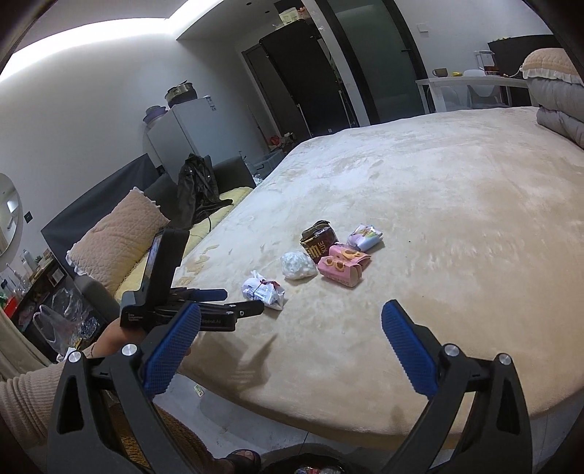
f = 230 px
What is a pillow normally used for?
A pillow is normally used to support the head while resting or sleeping.
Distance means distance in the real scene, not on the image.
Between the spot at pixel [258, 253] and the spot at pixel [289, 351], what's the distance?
258 mm.
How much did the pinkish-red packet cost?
Can't tell from the photo.
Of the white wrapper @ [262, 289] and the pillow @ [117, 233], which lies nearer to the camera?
The white wrapper.
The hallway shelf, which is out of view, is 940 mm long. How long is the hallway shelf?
The hallway shelf is 940 mm long.
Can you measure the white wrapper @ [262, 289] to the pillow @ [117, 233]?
1156 mm.
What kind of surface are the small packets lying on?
They are lying on a broad, pale cream or beige surface that looks like a bed or mattress.
